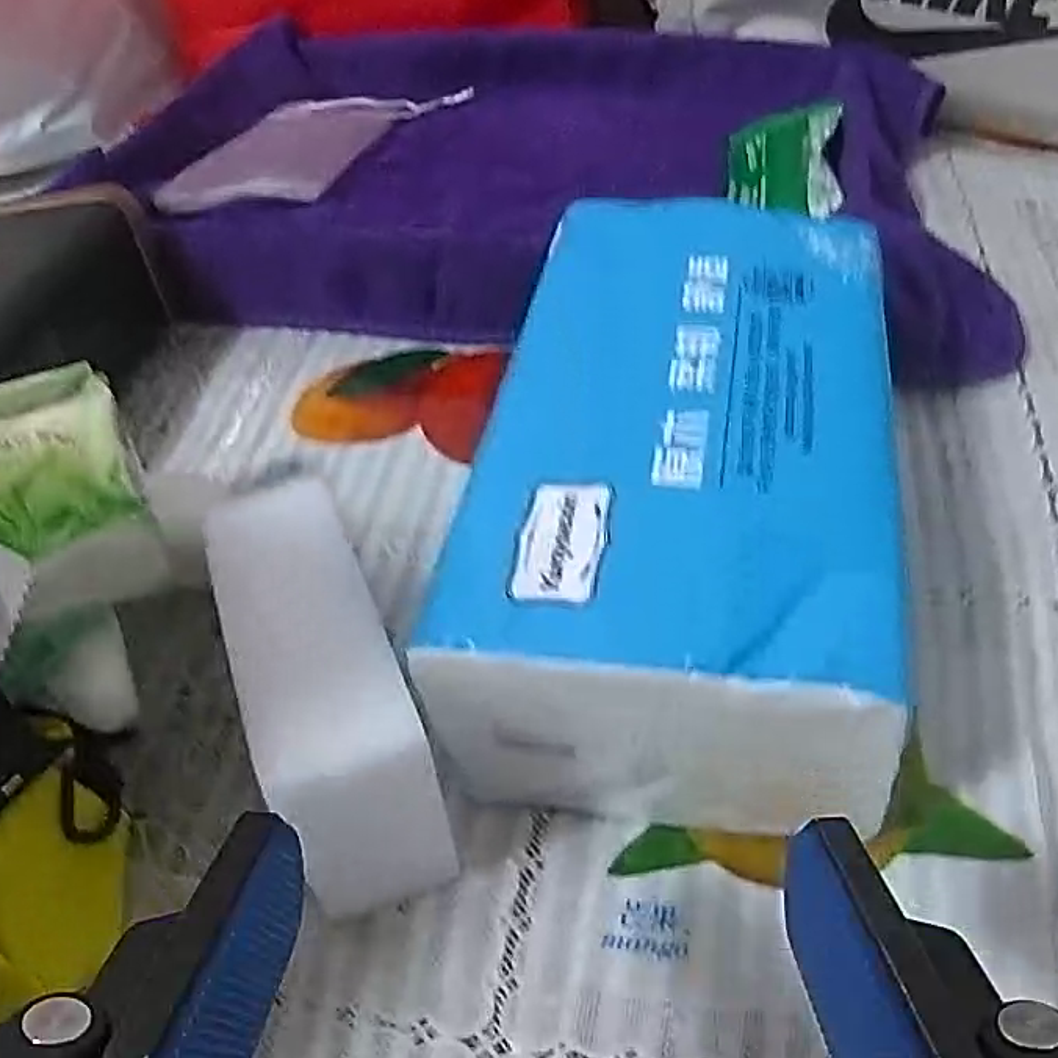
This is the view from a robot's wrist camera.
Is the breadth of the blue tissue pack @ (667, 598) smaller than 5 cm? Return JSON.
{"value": false}
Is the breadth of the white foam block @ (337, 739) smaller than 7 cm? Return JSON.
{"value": true}
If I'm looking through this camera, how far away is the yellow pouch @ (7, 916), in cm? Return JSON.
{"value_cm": 16.7}
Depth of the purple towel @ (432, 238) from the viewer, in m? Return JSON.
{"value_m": 0.289}
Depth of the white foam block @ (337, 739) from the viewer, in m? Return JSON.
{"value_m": 0.158}
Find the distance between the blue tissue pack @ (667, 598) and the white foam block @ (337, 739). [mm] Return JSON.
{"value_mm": 61}
